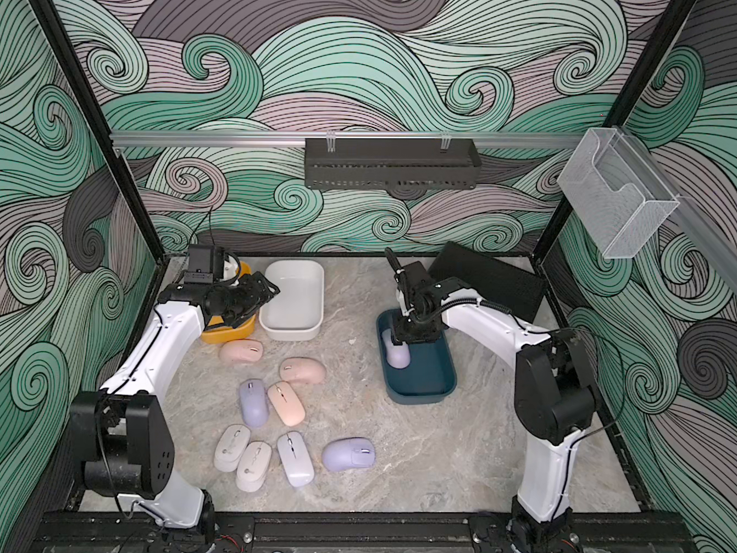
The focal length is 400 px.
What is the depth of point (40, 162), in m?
0.77
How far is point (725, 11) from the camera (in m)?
0.69
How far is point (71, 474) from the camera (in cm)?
86.3
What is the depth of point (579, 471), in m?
0.83
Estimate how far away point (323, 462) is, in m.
0.84
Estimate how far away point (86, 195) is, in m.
0.92
